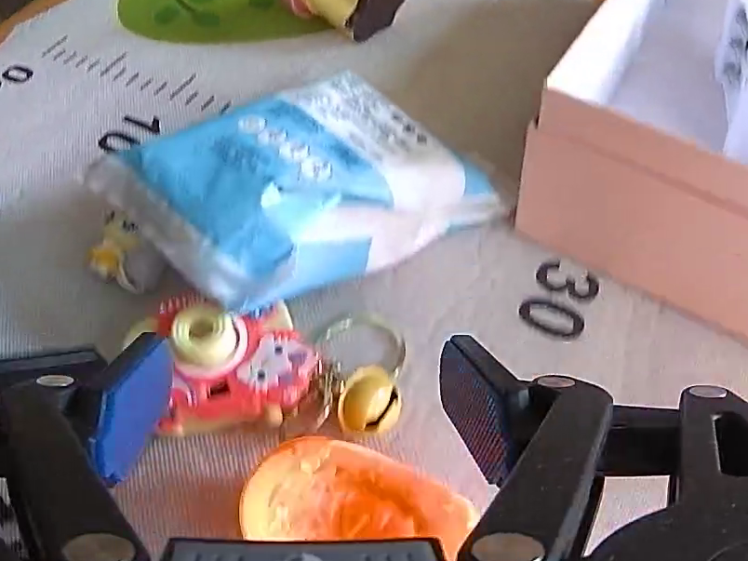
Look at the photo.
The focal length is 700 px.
Printing this photo line by line beginning at the top, would the blue plastic packet at pixel column 295, row 179 start printing earlier than the gold bell?
Yes.

If the blue plastic packet at pixel column 295, row 179 were set centered on the gold bell, would some of the gold bell still show around it when seen from above?
No.

